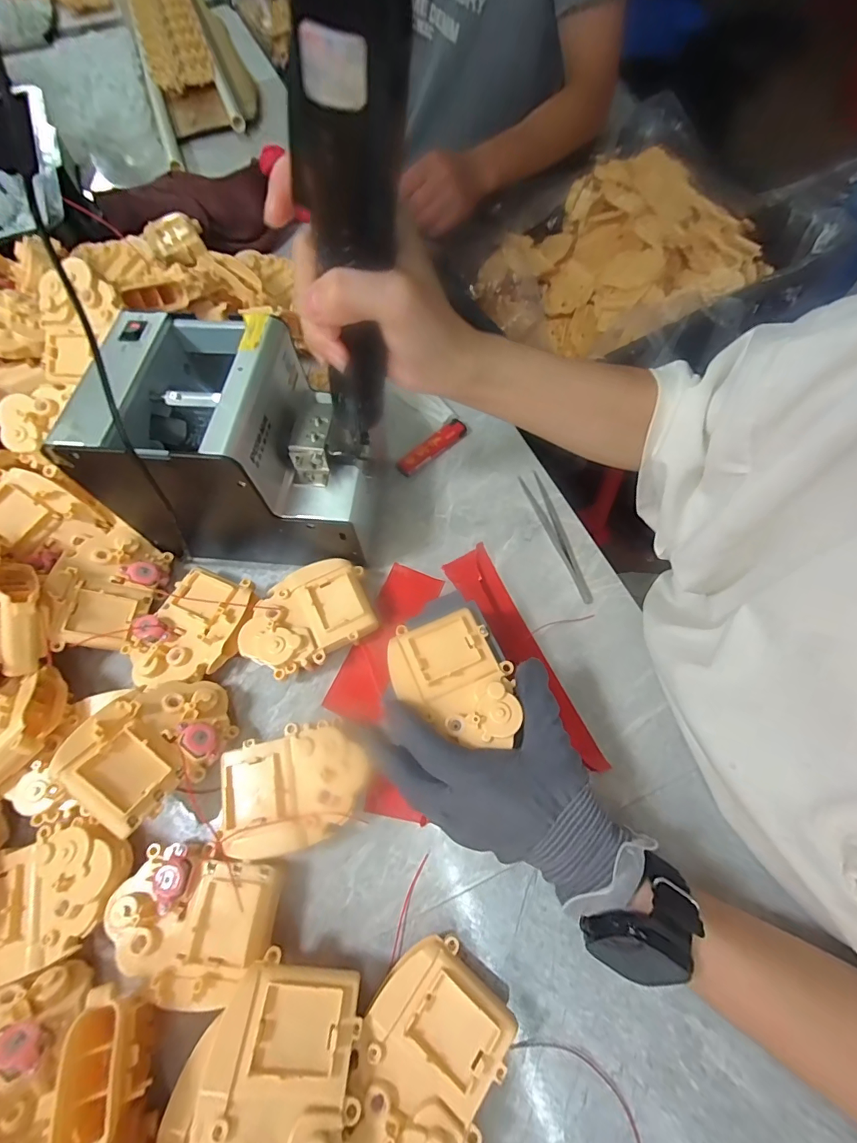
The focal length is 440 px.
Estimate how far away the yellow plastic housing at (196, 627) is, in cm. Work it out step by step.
Opposite edges: (135, 685), (250, 582)
Physical size parallel to the image plane ≈ 11.8 cm
Size in pixels = √((250 - 135)² + (685 - 582)²) = 154 px
Depth = focal length · physical size / size in pixels = 440 · 11.8 / 154 = 33.7 cm
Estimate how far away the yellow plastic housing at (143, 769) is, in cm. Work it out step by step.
Opposite edges: (77, 804), (222, 687)
Physical size parallel to the image plane ≈ 12.2 cm
Size in pixels = √((222 - 77)² + (804 - 687)²) = 186 px
Depth = focal length · physical size / size in pixels = 440 · 12.2 / 186 = 28.9 cm
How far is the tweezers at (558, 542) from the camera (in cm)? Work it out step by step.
Opposite edges: (524, 479), (586, 605)
Physical size parallel to the image plane ≈ 12.6 cm
Size in pixels = √((586 - 524)² + (605 - 479)²) = 140 px
Depth = focal length · physical size / size in pixels = 440 · 12.6 / 140 = 39.6 cm
